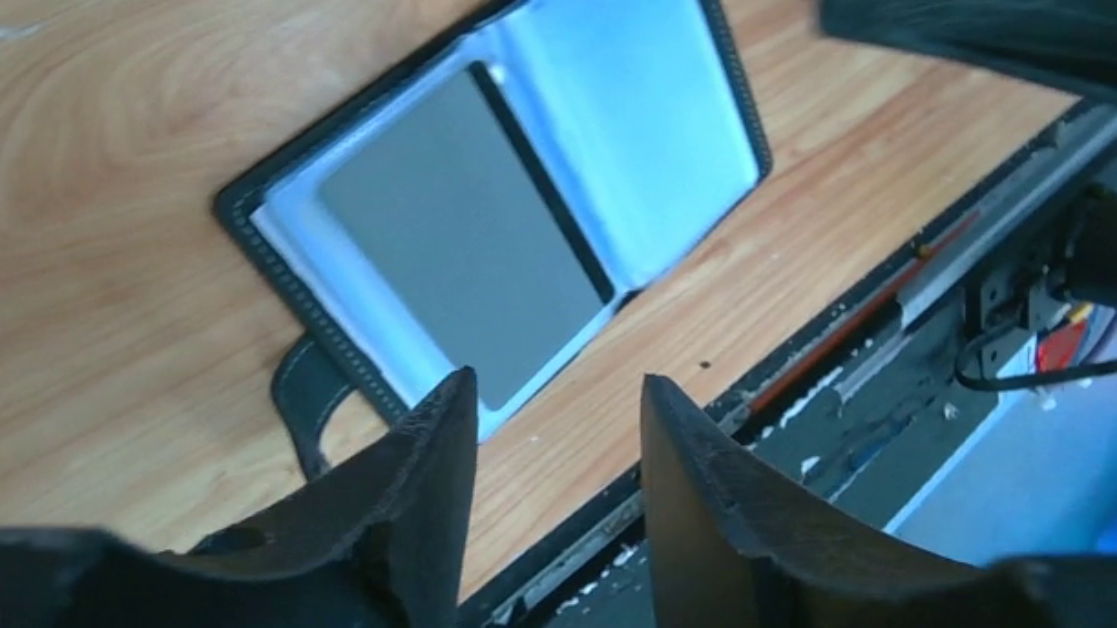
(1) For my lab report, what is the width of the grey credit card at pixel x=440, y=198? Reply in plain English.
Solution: The grey credit card at pixel x=440, y=198 has a width of 0.052 meters.
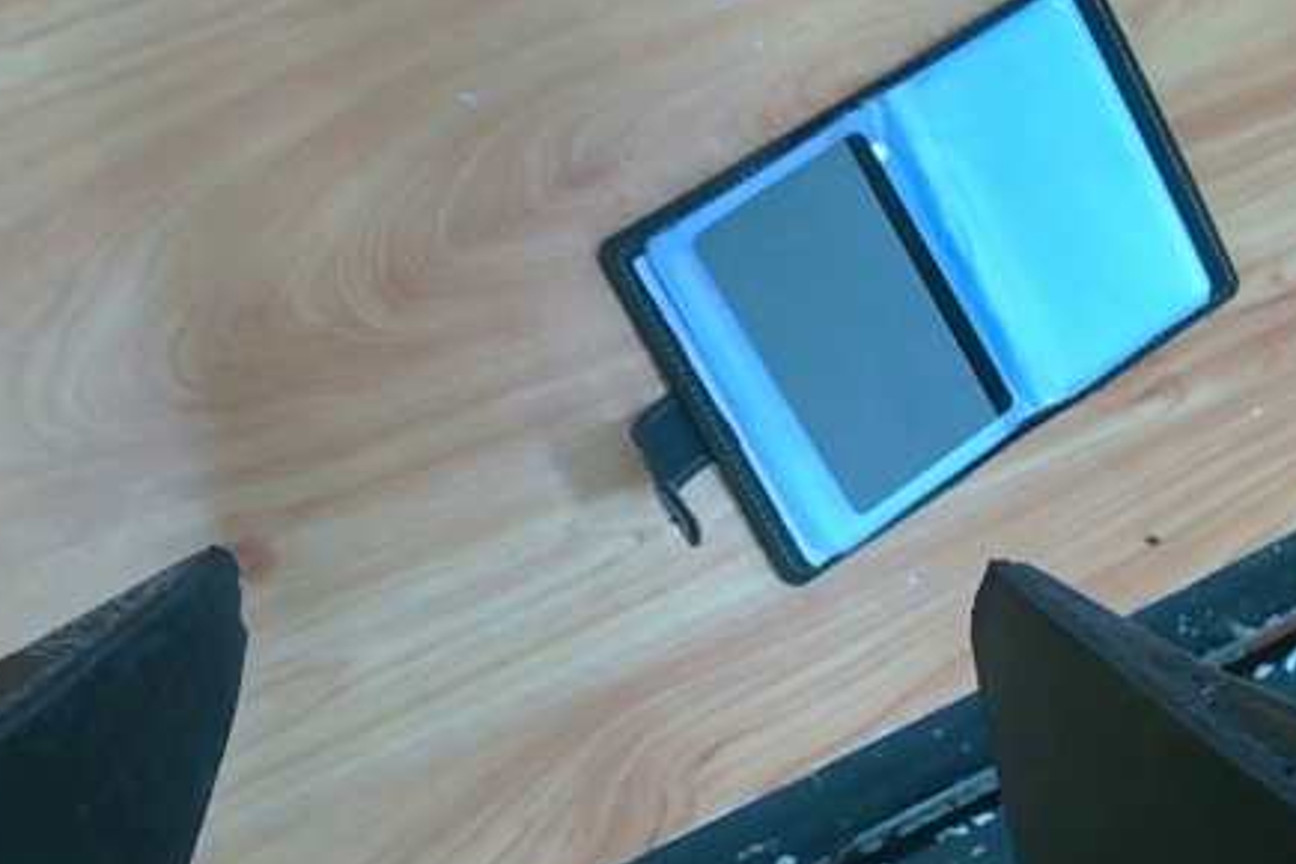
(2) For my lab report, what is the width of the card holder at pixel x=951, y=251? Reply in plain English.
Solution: The card holder at pixel x=951, y=251 has a width of 0.100 meters.
